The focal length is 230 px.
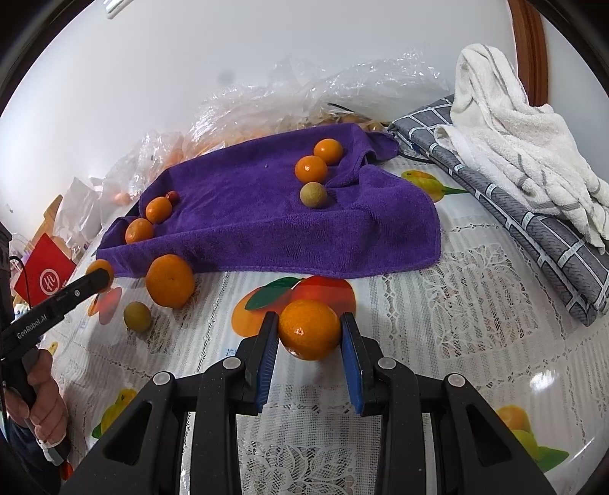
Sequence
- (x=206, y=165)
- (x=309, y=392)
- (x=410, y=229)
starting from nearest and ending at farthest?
1. (x=309, y=392)
2. (x=410, y=229)
3. (x=206, y=165)

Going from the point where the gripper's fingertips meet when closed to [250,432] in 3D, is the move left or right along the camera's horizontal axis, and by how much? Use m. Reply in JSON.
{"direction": "left", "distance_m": 0.033}

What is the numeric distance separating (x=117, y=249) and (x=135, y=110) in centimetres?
41.6

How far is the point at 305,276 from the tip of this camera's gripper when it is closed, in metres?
0.043

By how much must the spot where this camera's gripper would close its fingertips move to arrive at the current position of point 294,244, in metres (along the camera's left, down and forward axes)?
(0.011, -0.046, 0.028)

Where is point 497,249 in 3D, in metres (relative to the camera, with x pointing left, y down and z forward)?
(-0.143, -0.007, 0.137)

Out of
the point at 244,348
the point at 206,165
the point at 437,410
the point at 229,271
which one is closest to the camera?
the point at 437,410

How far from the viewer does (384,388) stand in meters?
0.068

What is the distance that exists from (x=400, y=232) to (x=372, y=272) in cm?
3.2

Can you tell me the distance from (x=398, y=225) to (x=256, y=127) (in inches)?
12.00

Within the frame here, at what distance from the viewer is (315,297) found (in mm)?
151

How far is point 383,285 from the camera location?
0.473 ft

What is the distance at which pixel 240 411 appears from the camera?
6.6cm

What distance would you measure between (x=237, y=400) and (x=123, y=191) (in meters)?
0.524

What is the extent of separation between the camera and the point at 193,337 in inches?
5.86

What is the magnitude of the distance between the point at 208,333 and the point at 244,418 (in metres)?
0.067

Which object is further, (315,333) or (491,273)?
(491,273)

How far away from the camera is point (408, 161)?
0.818ft

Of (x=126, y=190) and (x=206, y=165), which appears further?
(x=126, y=190)

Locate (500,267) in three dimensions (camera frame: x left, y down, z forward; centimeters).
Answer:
(-13.6, 0.6, 12.7)

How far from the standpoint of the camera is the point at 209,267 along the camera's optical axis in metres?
0.185

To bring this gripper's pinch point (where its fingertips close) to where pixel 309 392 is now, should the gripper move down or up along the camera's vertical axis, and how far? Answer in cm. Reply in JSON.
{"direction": "down", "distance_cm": 3.4}

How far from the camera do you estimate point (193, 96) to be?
348 millimetres

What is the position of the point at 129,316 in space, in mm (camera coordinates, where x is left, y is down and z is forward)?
(146, 47, 148)

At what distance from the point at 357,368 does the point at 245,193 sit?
0.233 meters

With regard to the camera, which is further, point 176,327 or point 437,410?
point 176,327

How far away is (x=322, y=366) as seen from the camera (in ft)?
0.393
